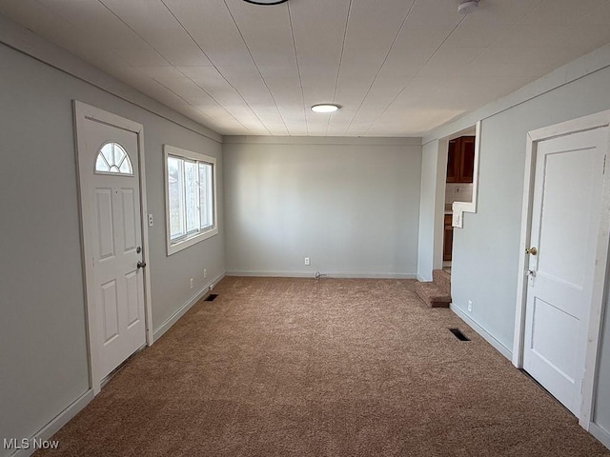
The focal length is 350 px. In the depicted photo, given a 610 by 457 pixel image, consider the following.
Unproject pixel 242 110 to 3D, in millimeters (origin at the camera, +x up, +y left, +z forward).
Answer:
(1296, 687, 3838)

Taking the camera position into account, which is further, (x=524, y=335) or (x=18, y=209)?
(x=524, y=335)

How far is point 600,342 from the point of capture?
209 cm

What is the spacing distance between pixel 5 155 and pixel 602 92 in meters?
3.38

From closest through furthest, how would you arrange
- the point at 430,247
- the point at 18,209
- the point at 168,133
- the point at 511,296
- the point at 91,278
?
the point at 18,209, the point at 91,278, the point at 511,296, the point at 168,133, the point at 430,247

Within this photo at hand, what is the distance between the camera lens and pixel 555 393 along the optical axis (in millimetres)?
2539

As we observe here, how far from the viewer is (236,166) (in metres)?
5.90

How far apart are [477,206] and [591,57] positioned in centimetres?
181

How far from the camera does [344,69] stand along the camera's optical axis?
2.44 metres

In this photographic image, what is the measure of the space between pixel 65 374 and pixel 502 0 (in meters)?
3.18

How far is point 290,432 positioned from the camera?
2.17 meters

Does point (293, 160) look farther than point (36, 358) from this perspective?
Yes

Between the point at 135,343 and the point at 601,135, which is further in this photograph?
the point at 135,343

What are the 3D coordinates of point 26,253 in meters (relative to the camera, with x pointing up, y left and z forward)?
(-0.14, 1.53, 1.92)

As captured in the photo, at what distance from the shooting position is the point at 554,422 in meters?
2.27

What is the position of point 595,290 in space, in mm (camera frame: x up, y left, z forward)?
(-381, -1773, 2129)

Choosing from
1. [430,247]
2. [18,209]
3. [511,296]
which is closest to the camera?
[18,209]

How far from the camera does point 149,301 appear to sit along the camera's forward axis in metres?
3.38

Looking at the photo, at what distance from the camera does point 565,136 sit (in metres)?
2.43

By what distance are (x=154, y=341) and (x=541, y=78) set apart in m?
4.08

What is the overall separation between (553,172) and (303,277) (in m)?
4.13

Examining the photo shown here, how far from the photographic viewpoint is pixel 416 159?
582 centimetres

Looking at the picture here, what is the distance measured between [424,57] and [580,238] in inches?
61.8
